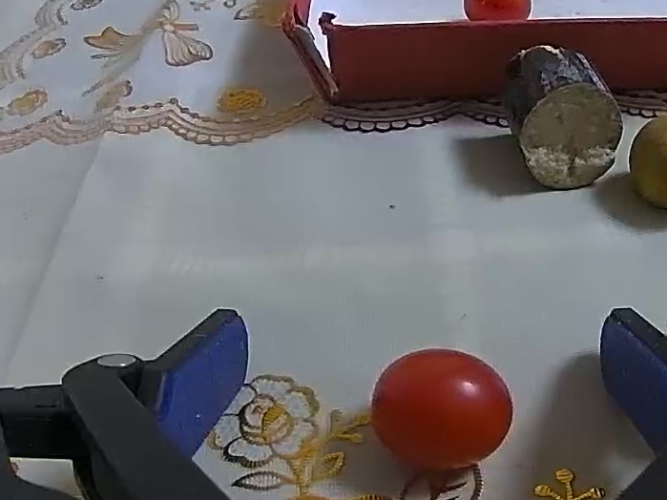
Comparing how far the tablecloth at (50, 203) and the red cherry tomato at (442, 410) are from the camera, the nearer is the red cherry tomato.
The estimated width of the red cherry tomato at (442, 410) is 2.7cm.
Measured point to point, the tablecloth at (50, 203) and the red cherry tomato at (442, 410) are 15.5cm apart.
